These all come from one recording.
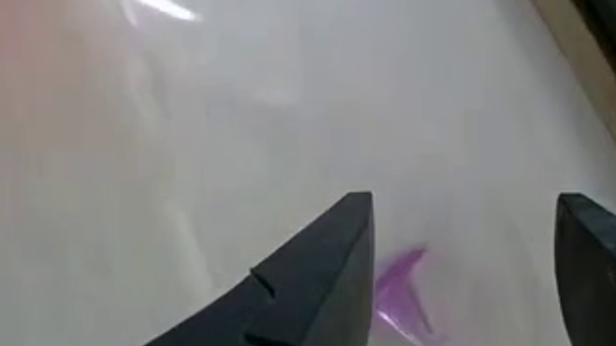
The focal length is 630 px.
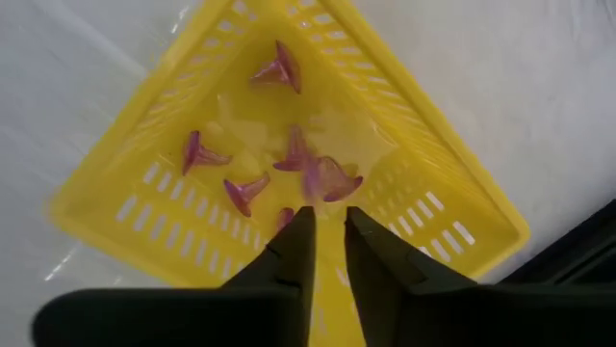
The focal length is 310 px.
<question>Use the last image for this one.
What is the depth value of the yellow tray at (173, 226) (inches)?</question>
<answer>about 5.4 inches</answer>
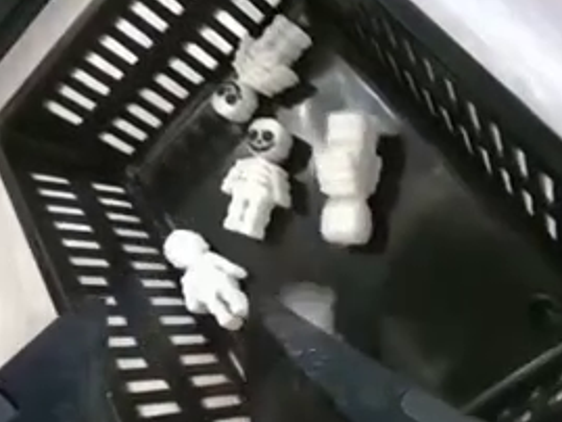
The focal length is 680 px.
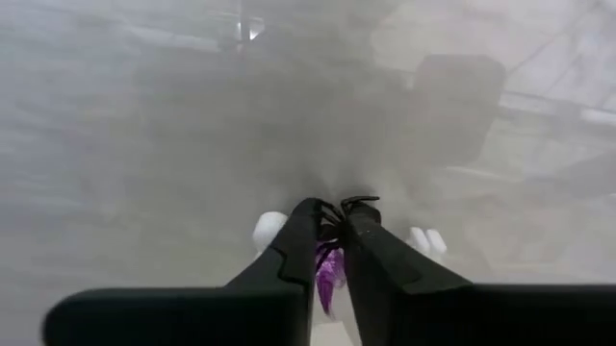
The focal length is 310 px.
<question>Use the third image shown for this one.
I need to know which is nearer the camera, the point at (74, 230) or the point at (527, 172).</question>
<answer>the point at (527, 172)</answer>
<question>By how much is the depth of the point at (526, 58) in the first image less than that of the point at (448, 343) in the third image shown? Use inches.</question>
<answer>1.1 inches</answer>
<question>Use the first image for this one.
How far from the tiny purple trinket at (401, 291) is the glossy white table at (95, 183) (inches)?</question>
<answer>about 3.3 inches</answer>
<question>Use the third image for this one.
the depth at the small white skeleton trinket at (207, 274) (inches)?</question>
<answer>about 8.0 inches</answer>
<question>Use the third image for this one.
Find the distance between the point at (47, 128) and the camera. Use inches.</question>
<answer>about 8.2 inches</answer>
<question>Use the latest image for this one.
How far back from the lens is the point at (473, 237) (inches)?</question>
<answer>about 4.6 inches</answer>
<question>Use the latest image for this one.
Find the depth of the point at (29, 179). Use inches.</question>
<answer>about 3.7 inches</answer>
